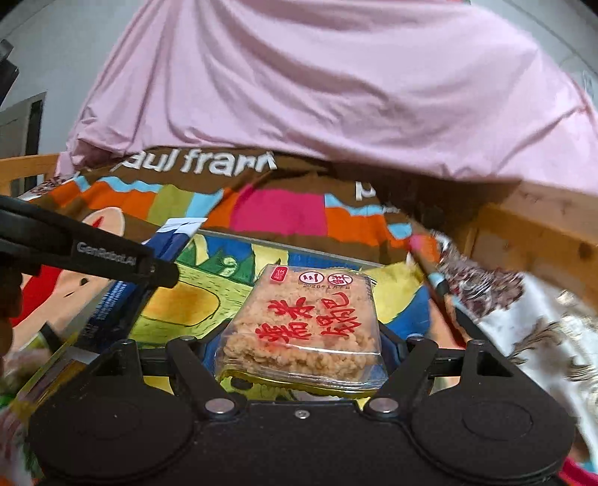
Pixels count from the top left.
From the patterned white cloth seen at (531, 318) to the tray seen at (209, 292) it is 15.1 in.
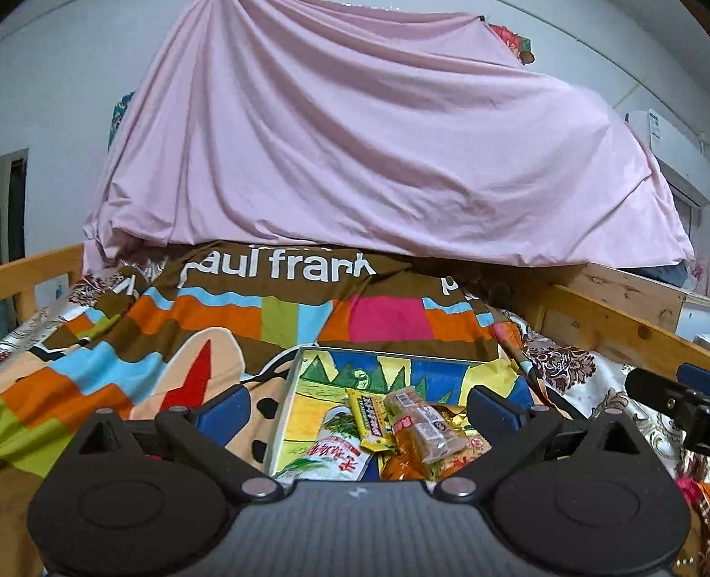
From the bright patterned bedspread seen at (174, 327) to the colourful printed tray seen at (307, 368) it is 8.5 in.
